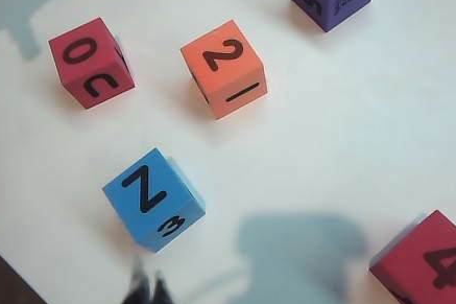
Q1. Sweeping your eyes across the image from right to left, which do you reach first, the orange block at (224, 65) or the red block at (435, 272)?
A1. the red block

Q2. Pulling a string tight with the red block at (435, 272) as the anchor and the orange block at (224, 65) as the far end, which way does it stretch in the image, left or right?
A2. left

Q3. With y measured upward from the image's bottom edge, is the y of the red block at (435, 272) greater than the y of the orange block at (224, 65)?
A3. no

